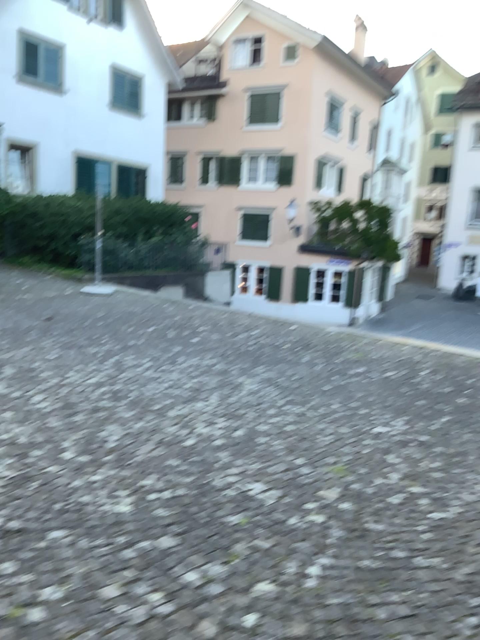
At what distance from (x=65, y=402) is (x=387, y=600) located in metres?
2.79

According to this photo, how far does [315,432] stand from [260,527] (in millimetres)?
1571

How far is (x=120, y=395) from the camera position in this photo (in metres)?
4.41

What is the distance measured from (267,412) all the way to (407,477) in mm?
1341

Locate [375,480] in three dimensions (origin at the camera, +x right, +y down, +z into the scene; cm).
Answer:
(82, 101, 325)

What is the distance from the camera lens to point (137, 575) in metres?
2.06

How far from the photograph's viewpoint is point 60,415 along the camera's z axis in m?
3.80

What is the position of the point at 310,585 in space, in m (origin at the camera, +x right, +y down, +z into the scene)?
(0.28, 1.07, 2.12)

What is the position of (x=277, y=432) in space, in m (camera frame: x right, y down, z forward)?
(0.28, 0.87, 3.93)

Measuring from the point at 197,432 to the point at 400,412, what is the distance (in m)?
2.05

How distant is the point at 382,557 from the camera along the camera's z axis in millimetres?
2377

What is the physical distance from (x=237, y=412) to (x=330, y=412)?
0.83 meters

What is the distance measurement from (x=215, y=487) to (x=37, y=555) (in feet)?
3.35

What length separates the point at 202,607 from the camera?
1917mm

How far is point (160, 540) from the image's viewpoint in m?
2.32

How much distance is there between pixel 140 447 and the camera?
335 centimetres

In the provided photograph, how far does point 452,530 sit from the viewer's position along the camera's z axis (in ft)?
8.92

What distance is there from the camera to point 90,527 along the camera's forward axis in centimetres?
236
